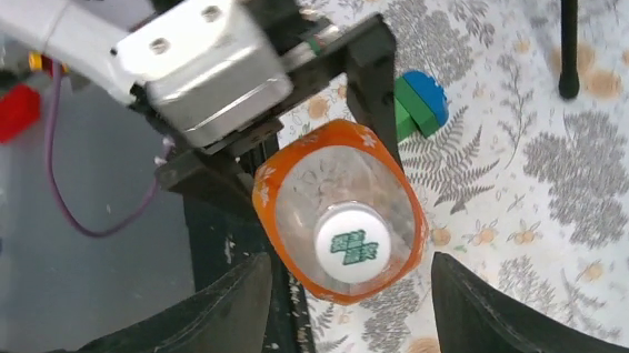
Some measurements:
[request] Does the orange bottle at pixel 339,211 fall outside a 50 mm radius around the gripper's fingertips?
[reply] no
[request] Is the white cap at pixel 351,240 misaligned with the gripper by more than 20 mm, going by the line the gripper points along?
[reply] no
